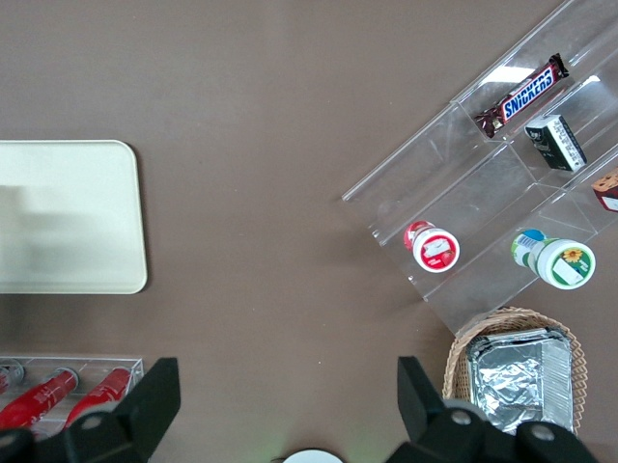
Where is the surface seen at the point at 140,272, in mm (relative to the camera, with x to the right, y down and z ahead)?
(-294, 74, 649)

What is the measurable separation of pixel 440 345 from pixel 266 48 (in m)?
0.559

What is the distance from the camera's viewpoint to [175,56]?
0.579 meters

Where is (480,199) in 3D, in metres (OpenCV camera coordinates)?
(0.260, -0.047, 0.605)

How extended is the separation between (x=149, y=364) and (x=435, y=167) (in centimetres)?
59.8

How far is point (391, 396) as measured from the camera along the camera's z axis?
686mm

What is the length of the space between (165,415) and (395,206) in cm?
52.4

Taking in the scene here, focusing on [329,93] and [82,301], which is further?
[82,301]

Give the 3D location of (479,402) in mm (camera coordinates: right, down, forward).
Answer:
(247, 262, 579)

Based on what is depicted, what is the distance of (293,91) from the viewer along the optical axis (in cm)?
58.3

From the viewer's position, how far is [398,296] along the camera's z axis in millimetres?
643

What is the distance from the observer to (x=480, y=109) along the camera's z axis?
0.572m

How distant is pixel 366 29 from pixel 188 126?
1.000 ft

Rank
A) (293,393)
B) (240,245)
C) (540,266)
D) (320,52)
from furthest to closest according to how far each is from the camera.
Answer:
1. (293,393)
2. (240,245)
3. (320,52)
4. (540,266)

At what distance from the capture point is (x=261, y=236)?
2.074 ft

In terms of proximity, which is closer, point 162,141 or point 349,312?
point 162,141

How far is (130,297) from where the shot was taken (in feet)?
2.174

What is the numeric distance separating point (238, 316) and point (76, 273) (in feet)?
0.930

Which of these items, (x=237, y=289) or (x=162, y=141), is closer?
(x=162, y=141)

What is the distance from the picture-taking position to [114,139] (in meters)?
0.605

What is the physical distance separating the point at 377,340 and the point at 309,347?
4.66 inches

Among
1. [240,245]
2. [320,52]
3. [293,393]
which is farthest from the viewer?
[293,393]

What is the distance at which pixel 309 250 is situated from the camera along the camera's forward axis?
633mm
